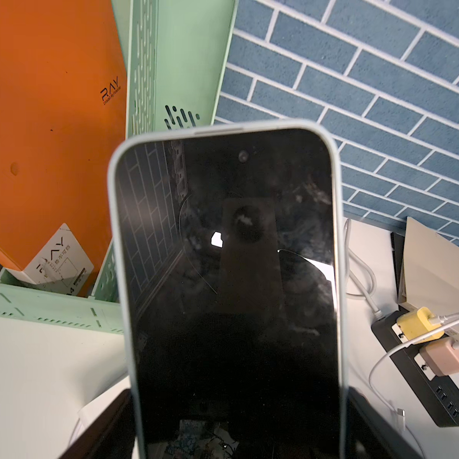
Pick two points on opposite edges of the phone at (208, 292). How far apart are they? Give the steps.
Physical size: about 6.5 cm
Edge pixels: (119, 296), (338, 287)
Apparent size = sqrt((338 - 119)^2 + (296 - 287)^2) = 219 px
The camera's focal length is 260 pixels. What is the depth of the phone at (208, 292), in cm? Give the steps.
Distance = focal length * physical size / apparent size = 260 * 6.5 / 219 = 7.7 cm
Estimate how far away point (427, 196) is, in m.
0.530
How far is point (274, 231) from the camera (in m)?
0.075
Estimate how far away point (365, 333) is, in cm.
42.2
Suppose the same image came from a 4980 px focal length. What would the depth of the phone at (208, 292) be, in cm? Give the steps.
Distance = focal length * physical size / apparent size = 4980 * 6.5 / 219 = 147.8 cm
